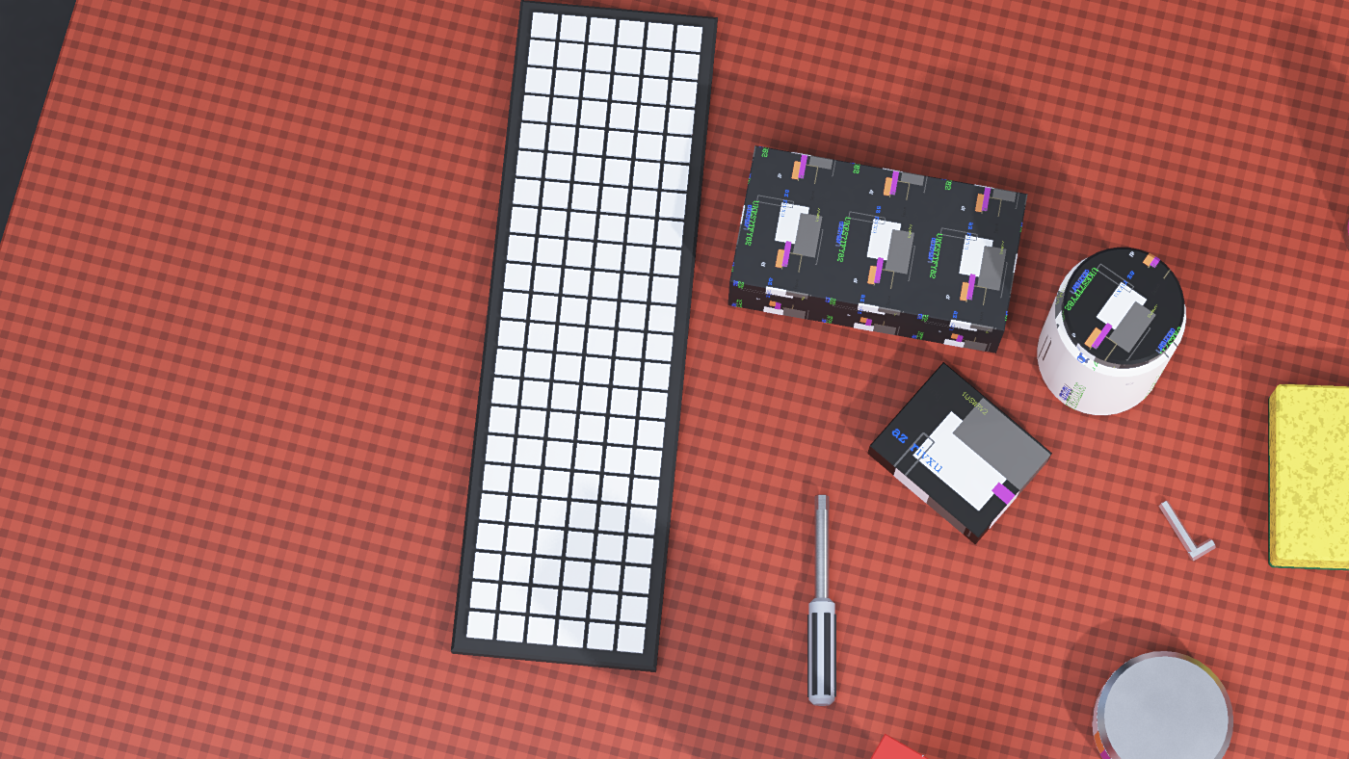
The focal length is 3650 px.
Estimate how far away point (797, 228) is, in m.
2.31
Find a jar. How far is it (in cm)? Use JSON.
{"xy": [1111, 330], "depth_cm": 222.4}
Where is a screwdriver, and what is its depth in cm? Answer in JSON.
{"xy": [821, 618], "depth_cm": 230.0}
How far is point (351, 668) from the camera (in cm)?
230.9
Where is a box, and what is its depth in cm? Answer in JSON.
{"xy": [877, 249], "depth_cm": 231.0}
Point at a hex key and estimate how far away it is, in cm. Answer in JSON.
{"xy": [1184, 535], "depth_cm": 232.5}
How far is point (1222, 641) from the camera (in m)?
2.32
